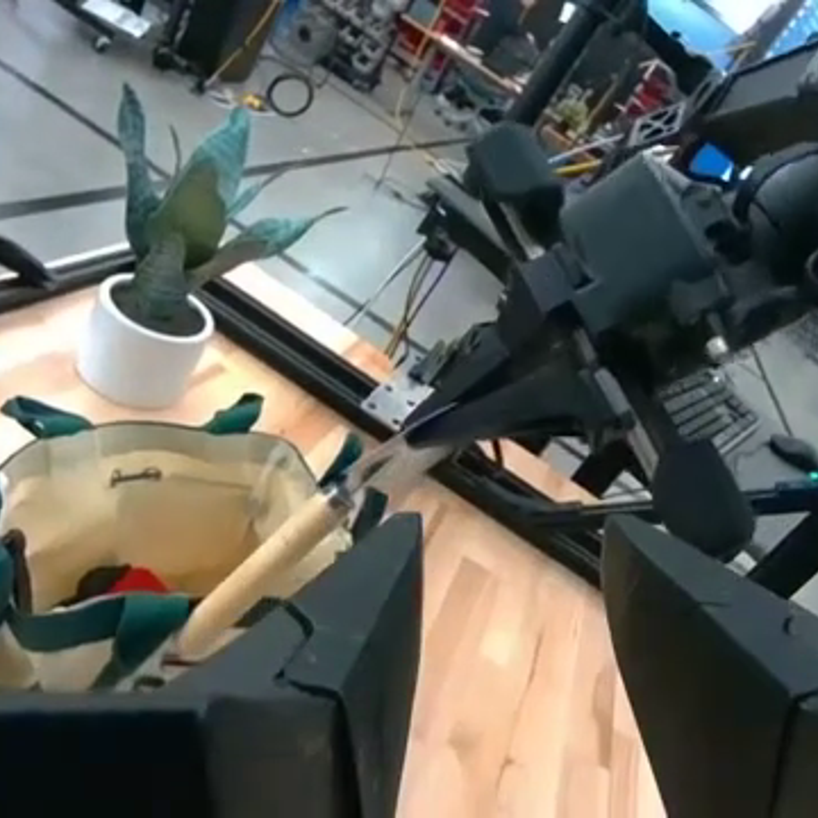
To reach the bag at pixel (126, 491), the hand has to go left.
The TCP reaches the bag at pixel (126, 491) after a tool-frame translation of 190 mm left, 123 mm down and 271 mm forward.
